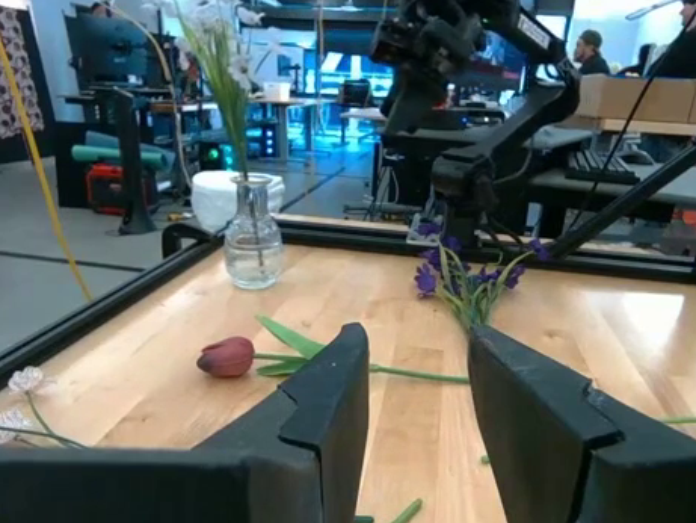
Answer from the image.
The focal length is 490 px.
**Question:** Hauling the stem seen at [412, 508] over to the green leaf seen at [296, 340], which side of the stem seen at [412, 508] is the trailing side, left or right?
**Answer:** right

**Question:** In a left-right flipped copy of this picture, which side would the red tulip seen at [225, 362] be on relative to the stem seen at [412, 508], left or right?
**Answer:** right

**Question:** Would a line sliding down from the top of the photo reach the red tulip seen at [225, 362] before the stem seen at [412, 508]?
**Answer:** yes

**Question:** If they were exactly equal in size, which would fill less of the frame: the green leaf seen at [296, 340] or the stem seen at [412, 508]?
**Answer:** the green leaf

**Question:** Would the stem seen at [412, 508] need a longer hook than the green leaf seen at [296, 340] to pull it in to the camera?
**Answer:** no

